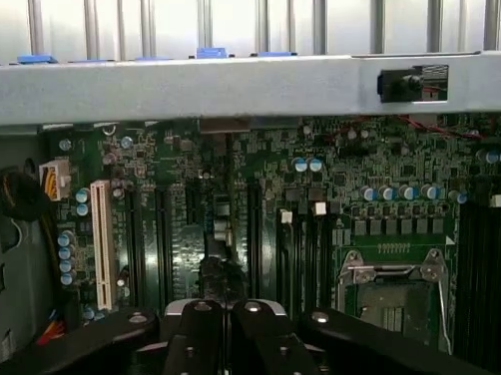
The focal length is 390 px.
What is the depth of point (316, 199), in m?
0.258
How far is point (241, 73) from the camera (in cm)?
10.9
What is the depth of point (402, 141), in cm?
25.7
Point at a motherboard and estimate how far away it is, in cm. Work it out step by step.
Position in the image: (332, 211)
Endpoints: (58, 238), (460, 232)
Apparent span = sqrt((460 - 58)**2 + (238 - 232)**2) = 402 px
Physical span ~ 27.2 cm
Depth = focal length * physical span / apparent span = 390 * 27.2 / 402 = 26.4 cm
